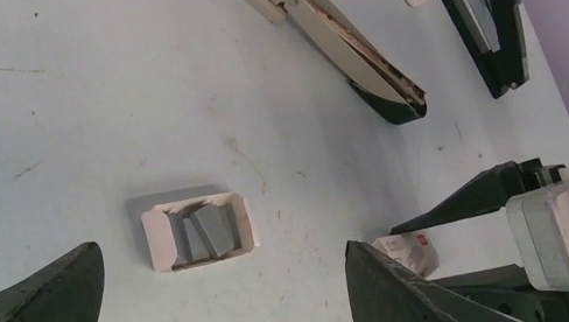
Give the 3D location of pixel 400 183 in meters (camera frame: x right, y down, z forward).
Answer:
(0.090, 0.019, 0.408)

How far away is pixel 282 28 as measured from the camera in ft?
1.23

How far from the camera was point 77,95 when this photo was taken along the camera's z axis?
244mm

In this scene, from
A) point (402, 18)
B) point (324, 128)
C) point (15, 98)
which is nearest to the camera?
point (15, 98)

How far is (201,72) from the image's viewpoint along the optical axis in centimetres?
30.5

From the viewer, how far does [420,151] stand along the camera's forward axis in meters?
0.44

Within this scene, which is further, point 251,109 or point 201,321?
point 251,109

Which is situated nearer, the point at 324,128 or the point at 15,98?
the point at 15,98

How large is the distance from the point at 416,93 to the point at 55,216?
29.5 centimetres

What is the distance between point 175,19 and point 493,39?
0.40 metres

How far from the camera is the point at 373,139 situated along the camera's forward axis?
0.40 m

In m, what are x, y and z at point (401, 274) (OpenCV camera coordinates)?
(0.026, 0.026, 0.115)

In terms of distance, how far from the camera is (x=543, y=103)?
0.68 meters

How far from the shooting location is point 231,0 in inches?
13.63

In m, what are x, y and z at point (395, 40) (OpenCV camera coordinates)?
(0.100, -0.109, 0.479)

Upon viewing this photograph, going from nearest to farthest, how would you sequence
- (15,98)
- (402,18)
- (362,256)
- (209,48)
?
(362,256), (15,98), (209,48), (402,18)

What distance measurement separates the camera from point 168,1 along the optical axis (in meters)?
0.31

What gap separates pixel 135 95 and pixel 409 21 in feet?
1.08

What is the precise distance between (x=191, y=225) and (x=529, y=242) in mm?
155

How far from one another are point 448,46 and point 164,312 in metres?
0.43

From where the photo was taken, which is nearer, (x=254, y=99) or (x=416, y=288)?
(x=416, y=288)

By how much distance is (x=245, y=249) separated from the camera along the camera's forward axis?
0.27 m

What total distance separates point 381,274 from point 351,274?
0.090 feet
